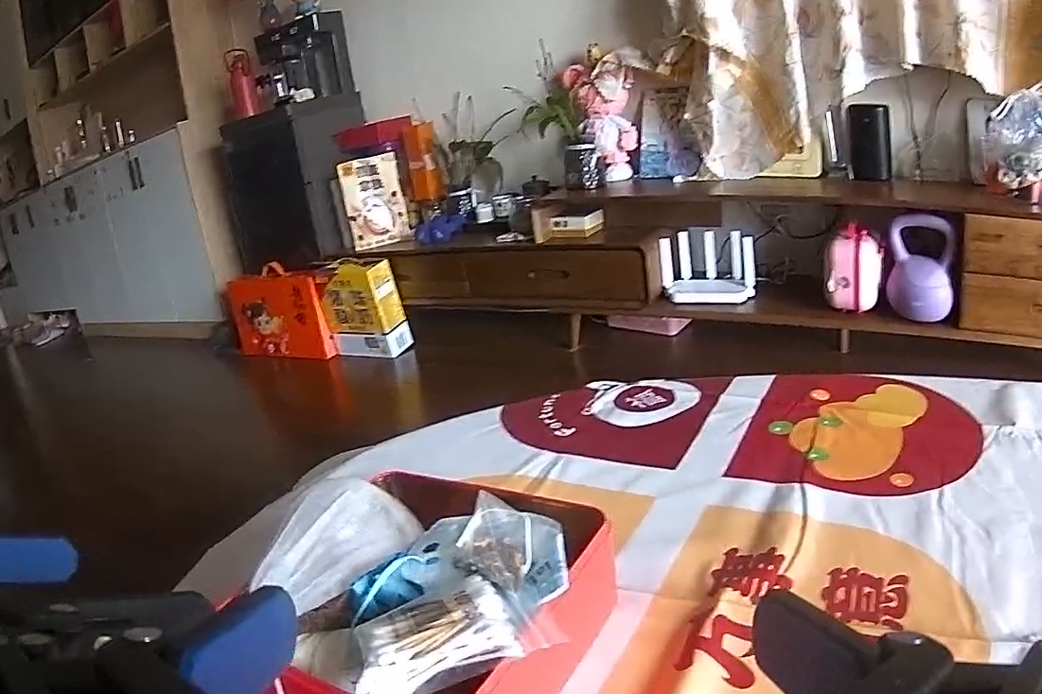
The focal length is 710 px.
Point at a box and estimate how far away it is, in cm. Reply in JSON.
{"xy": [362, 299], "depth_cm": 222.9}
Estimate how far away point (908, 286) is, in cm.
153.9
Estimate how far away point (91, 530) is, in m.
1.64
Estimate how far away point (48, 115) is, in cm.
313.9
